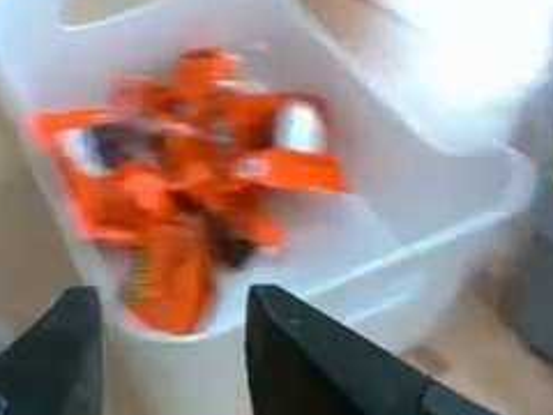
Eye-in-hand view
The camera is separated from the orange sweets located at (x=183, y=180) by 31.4 centimetres.
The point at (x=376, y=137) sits 31.4 centimetres from the camera.
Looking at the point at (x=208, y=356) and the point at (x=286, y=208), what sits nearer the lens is the point at (x=208, y=356).
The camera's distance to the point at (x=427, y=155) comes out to 28.9 centimetres.
